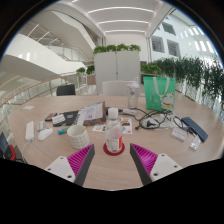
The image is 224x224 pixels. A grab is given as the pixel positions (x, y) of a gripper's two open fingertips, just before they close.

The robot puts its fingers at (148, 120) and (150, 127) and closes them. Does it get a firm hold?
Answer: Yes

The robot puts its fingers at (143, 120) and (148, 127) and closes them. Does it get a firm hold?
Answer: No

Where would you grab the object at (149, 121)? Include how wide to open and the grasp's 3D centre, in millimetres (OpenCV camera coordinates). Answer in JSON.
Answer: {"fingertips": [[146, 120], [150, 127]], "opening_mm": 67, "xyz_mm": [192, 66, 441]}

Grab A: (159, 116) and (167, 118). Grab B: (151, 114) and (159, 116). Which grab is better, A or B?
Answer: A

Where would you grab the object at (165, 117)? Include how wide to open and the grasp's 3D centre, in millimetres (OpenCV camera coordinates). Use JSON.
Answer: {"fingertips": [[157, 116], [168, 119]], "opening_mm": 83, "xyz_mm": [316, 39, 480]}

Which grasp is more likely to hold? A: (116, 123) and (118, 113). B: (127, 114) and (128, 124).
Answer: A

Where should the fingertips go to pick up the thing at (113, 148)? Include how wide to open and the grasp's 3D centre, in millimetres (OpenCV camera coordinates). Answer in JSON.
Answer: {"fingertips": [[101, 118], [124, 118]], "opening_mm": 66, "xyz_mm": [1, 21, 254]}

